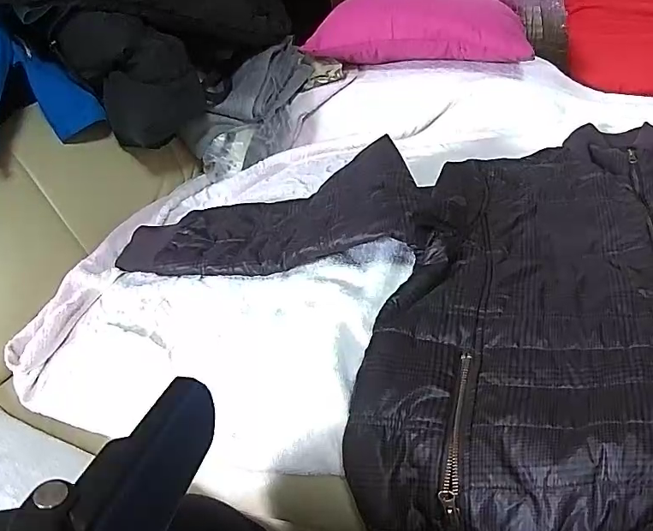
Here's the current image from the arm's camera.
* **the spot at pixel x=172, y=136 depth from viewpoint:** 79.6 cm
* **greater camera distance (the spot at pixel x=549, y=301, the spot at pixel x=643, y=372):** the spot at pixel x=549, y=301
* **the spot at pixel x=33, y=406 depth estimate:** 52.8 cm
